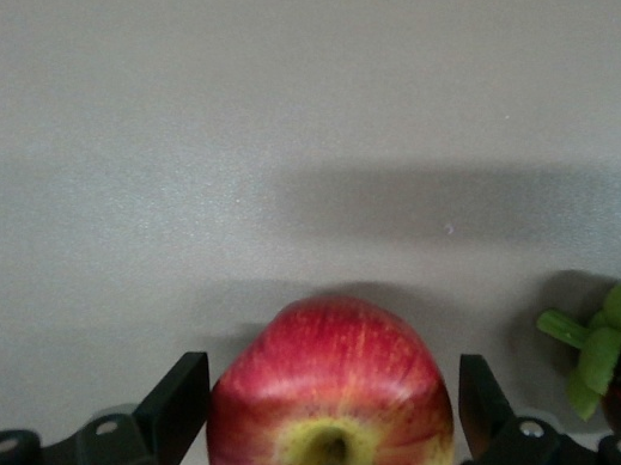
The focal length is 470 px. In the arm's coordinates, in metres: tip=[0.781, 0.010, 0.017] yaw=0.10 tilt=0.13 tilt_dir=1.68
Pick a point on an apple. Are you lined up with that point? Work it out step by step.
Apple: pixel (330, 396)
Spot straight below the gripper: (333, 383)
Offset right in the image ~ 0.002 m
Offset up in the image ~ 0.012 m (measured in the arm's xy plane; from this camera angle, the point appears below the landing spot)
Image right, in the arm's axes = (cos(yaw), sin(yaw)) = (cos(0.10), sin(0.10)) = (0.995, 0.100)
Image up, in the arm's axes = (-sin(yaw), cos(yaw)) = (-0.100, 0.995)
Move = offset right * image right + offset up * image up = 0.002 * (0.995, 0.100) + 0.012 * (-0.100, 0.995) = (0.001, 0.012) m
Target = tip + move = (0.781, 0.010) + (0.001, 0.012) = (0.782, 0.022) m
Length of the move = sqrt(0.001**2 + 0.012**2) = 0.012 m
Lined up (within 0.02 m)? 0.012 < 0.02, so yes
